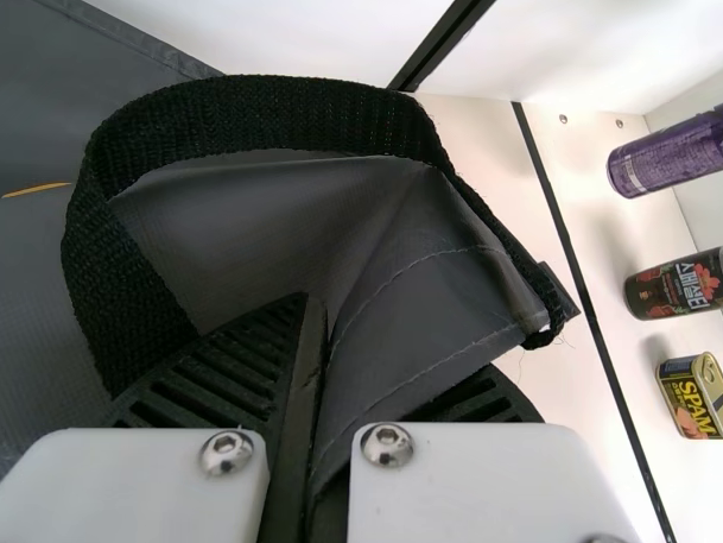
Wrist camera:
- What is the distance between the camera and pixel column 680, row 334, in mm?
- About 618 mm.
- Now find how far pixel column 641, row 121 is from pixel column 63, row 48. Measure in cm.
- Roughly 78.9 cm in a straight line.
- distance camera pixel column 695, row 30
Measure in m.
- 0.532 m from the camera.
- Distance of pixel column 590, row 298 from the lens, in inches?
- The camera is 21.6 in from pixel column 590, row 298.
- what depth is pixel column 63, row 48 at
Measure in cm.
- Its depth is about 26.9 cm.
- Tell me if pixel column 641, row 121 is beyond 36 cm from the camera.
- Yep
